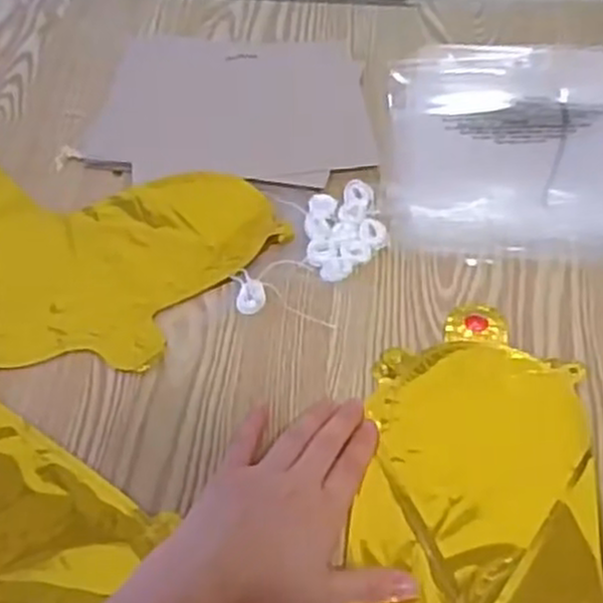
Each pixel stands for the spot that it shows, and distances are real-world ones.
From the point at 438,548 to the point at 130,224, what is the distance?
1.065 feet

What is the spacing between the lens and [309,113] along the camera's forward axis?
0.678 metres

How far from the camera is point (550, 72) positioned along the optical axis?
0.697 meters

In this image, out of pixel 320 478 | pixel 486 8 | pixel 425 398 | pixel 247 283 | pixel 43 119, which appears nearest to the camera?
pixel 320 478

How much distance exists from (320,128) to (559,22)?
259mm

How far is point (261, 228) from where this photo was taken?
57.4cm

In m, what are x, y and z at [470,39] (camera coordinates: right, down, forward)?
(0.153, -0.236, 0.740)

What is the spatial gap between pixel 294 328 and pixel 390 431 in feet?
0.329

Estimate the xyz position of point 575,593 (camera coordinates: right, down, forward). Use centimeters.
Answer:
(14.3, 15.2, 40.2)

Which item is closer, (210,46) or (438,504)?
(438,504)

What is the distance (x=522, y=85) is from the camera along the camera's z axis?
0.685m

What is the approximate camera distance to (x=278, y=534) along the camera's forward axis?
0.394m

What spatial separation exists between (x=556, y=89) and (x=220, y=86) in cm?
28.3

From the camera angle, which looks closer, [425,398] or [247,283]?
[425,398]

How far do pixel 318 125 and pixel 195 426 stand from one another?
0.307 meters

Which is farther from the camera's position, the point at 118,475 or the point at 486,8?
the point at 486,8

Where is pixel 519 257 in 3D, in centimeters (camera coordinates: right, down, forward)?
(15.3, -3.0, 56.2)

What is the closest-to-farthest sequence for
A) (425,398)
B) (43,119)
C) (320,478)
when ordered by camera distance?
1. (320,478)
2. (425,398)
3. (43,119)

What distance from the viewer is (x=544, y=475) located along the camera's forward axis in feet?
1.449

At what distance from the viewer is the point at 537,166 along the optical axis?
2.048 ft

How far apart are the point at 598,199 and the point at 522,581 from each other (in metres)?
0.311

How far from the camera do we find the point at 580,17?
752 millimetres

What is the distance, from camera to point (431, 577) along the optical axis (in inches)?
16.11
